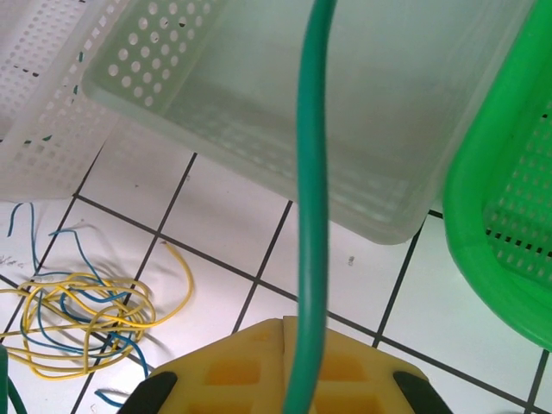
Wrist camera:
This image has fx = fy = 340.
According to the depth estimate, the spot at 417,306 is 244 millimeters from the camera.
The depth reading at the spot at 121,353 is 282 millimeters.
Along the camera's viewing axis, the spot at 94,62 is 243 millimeters out.
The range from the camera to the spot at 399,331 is 242 millimeters.
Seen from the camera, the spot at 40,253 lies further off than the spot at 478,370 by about 94 millimeters.
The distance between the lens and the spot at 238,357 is 71 millimeters.
